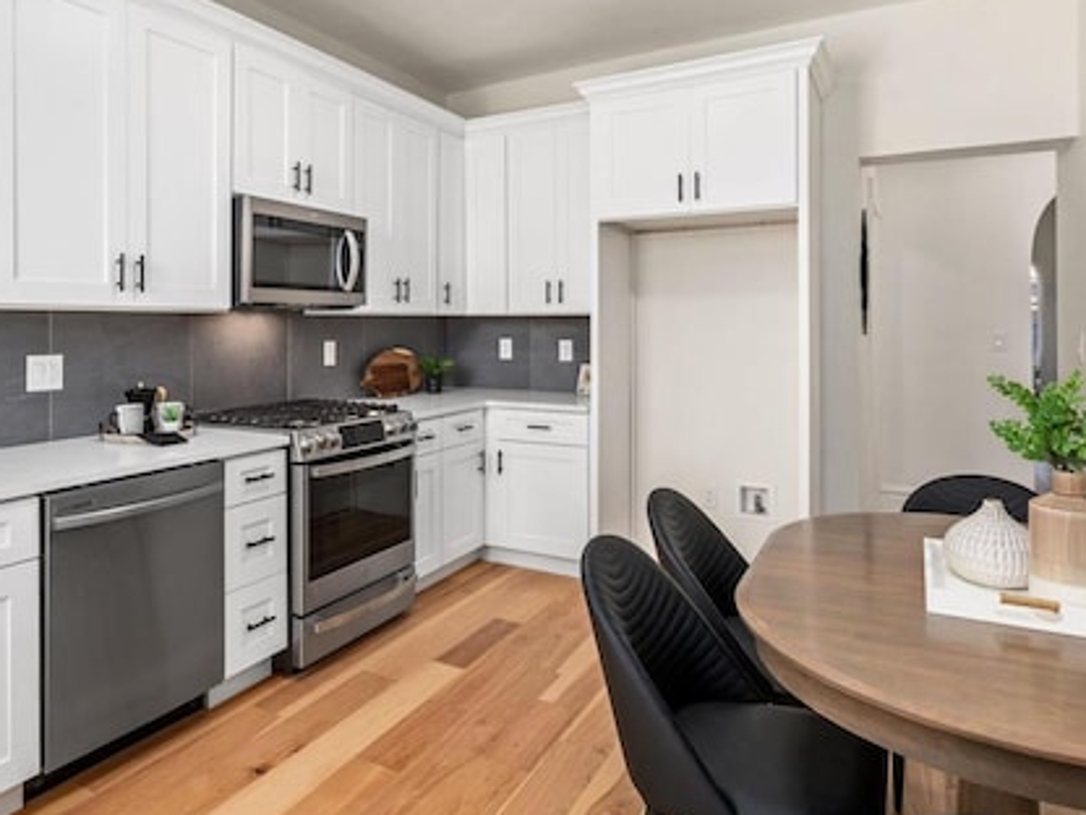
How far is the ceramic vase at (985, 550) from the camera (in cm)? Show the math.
Endpoints: (987, 498), (988, 588)
Physical size ~ 17.2 cm
Size in pixels = sqrt((988 - 987)**2 + (588 - 498)**2) = 90 px
Focal length ~ 740 px
Distance from the camera = focal length * physical size / size in pixels = 740 * 17.2 / 90 = 141.4 cm
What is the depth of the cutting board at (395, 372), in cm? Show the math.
Endpoints: (361, 376), (422, 376)
Physical size ~ 33.8 cm
Size in pixels = 422 - 361 = 61 px
Distance from the camera = focal length * physical size / size in pixels = 740 * 33.8 / 61 = 410.0 cm
